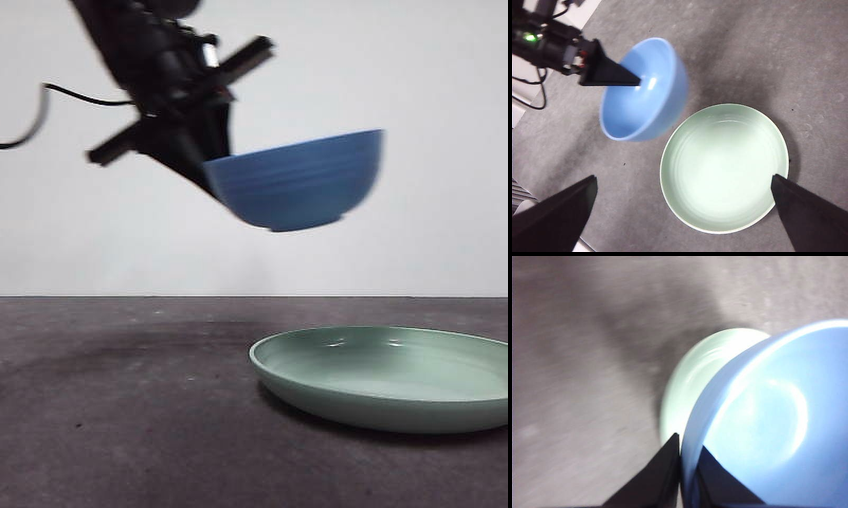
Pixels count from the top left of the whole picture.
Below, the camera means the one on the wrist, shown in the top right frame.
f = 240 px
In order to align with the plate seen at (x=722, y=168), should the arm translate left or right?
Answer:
right
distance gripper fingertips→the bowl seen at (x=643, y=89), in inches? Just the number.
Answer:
10.8
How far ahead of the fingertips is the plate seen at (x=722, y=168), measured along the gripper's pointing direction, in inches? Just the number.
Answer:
8.4
